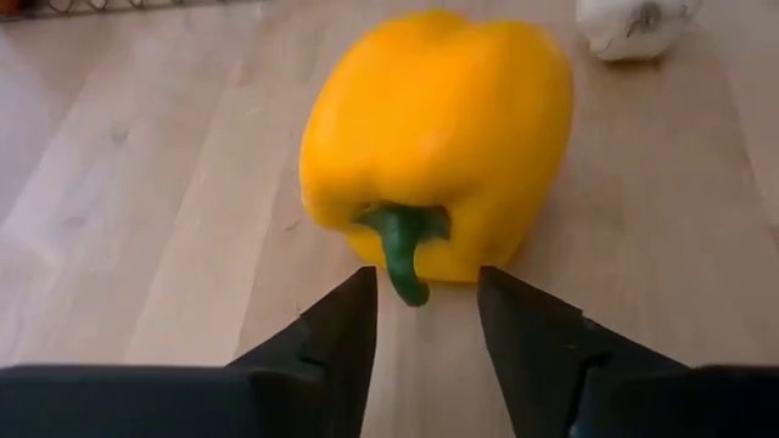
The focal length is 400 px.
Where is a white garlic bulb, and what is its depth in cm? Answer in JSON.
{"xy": [631, 28], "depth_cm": 15.8}
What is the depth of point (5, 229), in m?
0.191
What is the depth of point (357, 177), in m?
0.097
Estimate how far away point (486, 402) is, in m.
0.126
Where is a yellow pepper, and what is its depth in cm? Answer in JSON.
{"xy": [440, 127], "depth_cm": 8.9}
